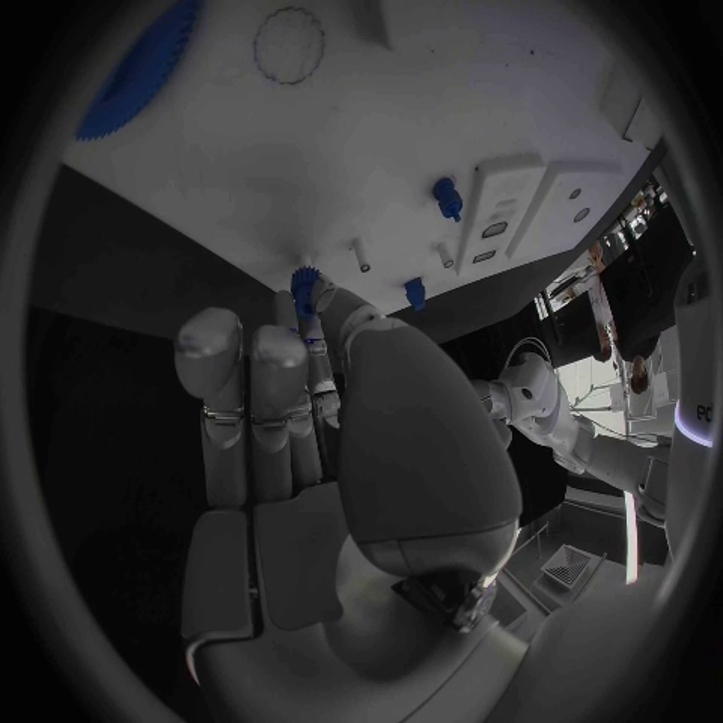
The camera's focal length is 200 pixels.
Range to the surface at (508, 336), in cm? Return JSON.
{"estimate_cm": 124.7}
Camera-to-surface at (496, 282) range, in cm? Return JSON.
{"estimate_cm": 26.1}
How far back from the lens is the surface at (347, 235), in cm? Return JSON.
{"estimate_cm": 12.4}
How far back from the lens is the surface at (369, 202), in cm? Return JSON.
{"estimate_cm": 10.3}
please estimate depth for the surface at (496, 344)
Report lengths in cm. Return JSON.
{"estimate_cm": 128.4}
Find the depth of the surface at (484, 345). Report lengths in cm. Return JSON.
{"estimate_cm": 132.3}
